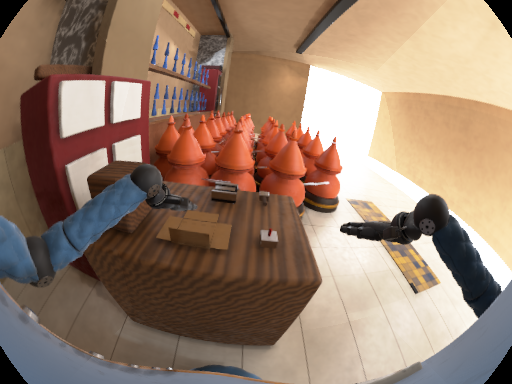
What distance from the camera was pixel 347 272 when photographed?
1.462 m

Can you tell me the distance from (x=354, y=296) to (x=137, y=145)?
7.440 ft

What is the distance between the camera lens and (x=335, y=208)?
97.26 inches

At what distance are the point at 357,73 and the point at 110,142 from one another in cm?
920.0

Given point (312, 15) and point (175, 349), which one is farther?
point (312, 15)

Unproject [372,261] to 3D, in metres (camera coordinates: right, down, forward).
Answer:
(1.293, 0.771, 1.601)

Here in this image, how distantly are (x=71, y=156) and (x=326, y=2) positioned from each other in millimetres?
4679

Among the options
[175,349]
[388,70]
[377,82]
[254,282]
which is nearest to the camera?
[254,282]

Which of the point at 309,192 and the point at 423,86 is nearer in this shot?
the point at 309,192

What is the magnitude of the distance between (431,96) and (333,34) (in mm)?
5065

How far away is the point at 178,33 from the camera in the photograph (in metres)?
3.185

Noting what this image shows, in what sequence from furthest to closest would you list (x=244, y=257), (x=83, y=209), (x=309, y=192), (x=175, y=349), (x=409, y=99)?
1. (x=409, y=99)
2. (x=309, y=192)
3. (x=175, y=349)
4. (x=244, y=257)
5. (x=83, y=209)

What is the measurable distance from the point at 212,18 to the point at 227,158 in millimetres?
5022

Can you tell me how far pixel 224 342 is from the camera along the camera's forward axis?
794 millimetres

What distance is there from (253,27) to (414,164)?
8049 mm

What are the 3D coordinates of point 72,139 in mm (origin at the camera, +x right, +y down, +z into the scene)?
(-1027, -294, 597)

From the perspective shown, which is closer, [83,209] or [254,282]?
[83,209]

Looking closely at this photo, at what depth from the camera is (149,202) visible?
1.141ft

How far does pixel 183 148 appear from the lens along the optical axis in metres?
1.698

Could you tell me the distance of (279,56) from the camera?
6634 millimetres

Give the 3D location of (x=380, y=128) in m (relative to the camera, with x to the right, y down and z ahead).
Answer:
(6.882, -3.510, 7.850)

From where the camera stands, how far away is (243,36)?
473.2 centimetres

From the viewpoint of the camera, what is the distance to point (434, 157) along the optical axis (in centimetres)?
437.7
